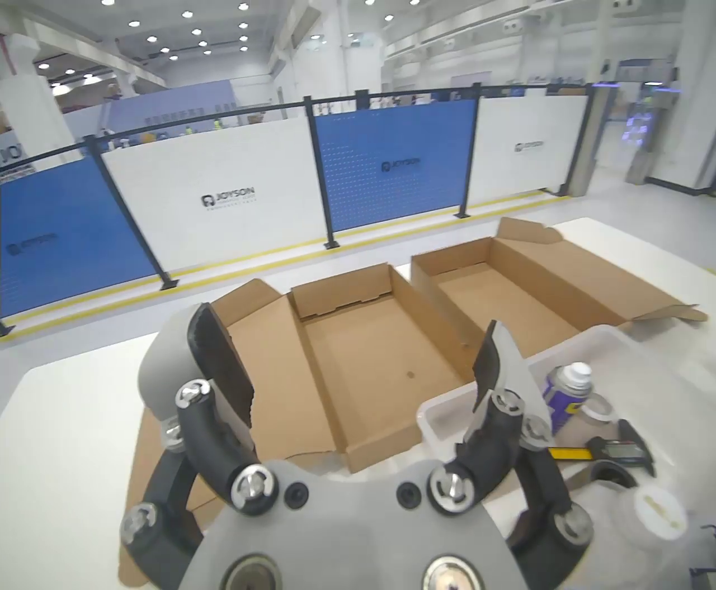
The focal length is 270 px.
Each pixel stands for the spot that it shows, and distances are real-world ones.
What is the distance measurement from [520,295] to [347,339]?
1.203 ft

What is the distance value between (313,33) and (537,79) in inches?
118.27

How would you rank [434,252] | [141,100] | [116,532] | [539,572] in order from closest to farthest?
1. [539,572]
2. [116,532]
3. [434,252]
4. [141,100]

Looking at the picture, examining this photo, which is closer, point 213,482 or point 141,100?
point 213,482

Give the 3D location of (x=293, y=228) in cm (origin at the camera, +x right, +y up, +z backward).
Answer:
(-53.8, 72.1, -246.5)

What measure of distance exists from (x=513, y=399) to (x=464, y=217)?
3108 mm

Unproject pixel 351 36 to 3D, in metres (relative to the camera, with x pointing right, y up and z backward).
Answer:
(-0.019, 3.104, -2.903)

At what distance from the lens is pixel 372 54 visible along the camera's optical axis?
270.4 centimetres

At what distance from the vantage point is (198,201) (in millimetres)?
2075

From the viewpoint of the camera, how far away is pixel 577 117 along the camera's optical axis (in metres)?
2.605

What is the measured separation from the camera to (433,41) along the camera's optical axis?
292.9 centimetres

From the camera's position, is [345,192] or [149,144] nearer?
[149,144]

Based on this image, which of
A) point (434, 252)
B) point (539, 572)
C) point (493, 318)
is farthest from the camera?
point (434, 252)

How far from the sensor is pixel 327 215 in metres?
2.470

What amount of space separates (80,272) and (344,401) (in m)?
2.804

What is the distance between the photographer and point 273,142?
2.009m

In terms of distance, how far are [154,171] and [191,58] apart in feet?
8.071

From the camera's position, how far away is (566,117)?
101.55 inches

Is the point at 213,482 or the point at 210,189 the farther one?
the point at 210,189

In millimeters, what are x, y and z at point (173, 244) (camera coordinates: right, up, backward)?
(-1507, 517, -2200)

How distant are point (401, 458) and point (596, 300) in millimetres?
401

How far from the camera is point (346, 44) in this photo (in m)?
2.761

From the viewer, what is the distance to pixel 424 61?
2905 millimetres
